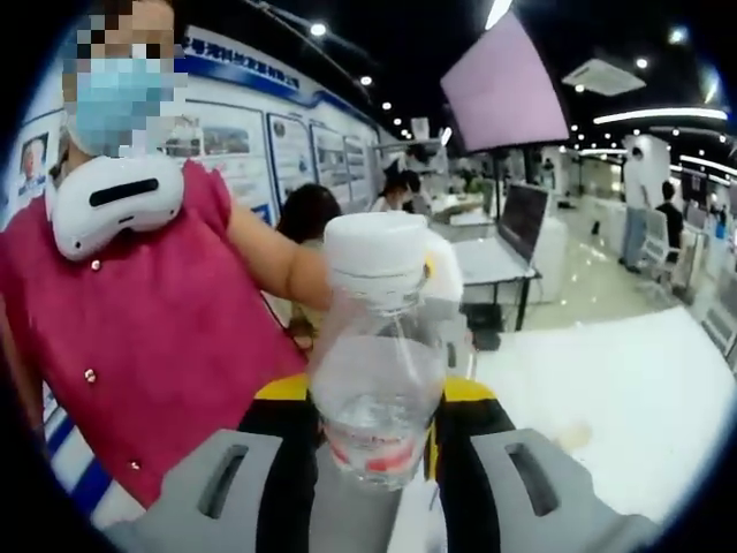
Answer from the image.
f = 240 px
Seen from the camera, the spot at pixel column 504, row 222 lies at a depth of 82.7 centimeters.
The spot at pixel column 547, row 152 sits 368.7 centimeters from the camera.
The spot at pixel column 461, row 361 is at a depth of 16.1 centimeters.
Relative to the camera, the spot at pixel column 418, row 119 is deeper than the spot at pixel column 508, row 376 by 357.3 centimeters.
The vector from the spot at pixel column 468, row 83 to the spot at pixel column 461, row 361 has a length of 86.6 centimeters.
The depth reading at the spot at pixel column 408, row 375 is 7.3 centimeters.
